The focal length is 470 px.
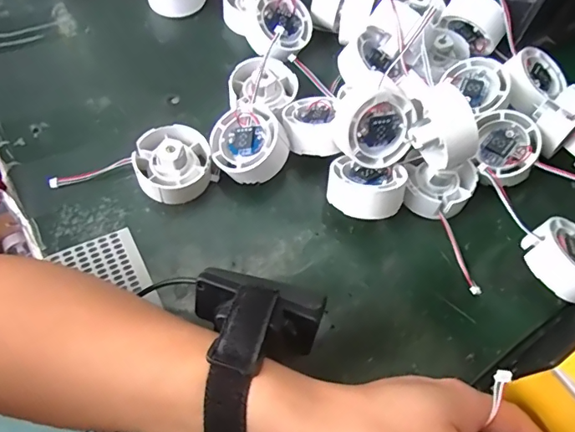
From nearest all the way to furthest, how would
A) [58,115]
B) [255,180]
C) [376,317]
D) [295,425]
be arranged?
[295,425] → [376,317] → [255,180] → [58,115]

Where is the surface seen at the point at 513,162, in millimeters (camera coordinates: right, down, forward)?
(169, -40, 350)

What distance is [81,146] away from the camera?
36.7cm

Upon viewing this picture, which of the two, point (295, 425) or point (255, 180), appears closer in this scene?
point (295, 425)

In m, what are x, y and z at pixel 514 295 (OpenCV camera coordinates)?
(0.161, 0.056, 0.332)

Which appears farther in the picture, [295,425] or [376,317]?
[376,317]

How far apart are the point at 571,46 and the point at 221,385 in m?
0.471

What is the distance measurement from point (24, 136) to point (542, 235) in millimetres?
382

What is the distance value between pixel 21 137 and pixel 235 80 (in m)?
0.170

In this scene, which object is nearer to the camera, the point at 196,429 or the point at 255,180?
the point at 196,429

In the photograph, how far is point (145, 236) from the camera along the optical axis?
0.333 metres

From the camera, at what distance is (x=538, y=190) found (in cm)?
37.8

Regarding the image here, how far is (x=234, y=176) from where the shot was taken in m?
0.340

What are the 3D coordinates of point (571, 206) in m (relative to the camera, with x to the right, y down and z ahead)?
(0.225, -0.008, 0.371)

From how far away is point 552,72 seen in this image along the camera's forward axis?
0.399 metres

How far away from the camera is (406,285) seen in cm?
31.9

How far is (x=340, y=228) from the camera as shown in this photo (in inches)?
13.65

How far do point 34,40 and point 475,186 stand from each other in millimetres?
389

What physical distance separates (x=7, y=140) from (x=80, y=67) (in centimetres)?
8.7

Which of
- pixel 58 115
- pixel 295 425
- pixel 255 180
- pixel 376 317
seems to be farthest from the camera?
pixel 58 115

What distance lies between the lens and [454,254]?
12.94 inches

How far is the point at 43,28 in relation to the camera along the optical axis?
1.364 feet

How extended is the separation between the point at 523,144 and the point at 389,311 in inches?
6.47
